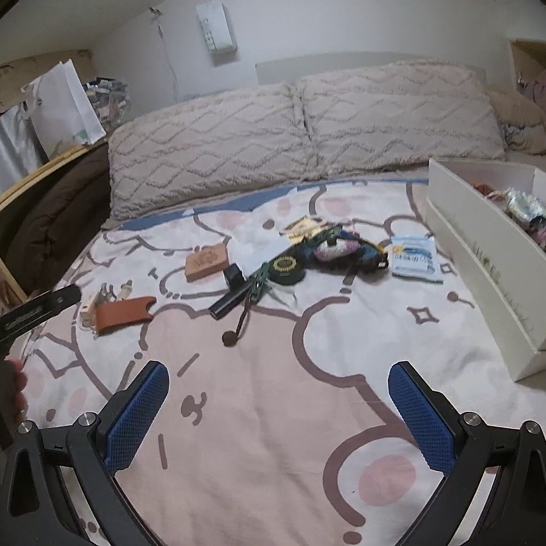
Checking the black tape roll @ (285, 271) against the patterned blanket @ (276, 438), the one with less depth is the patterned blanket.
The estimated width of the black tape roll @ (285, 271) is 2 inches.
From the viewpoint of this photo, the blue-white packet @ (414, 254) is 12 inches away.
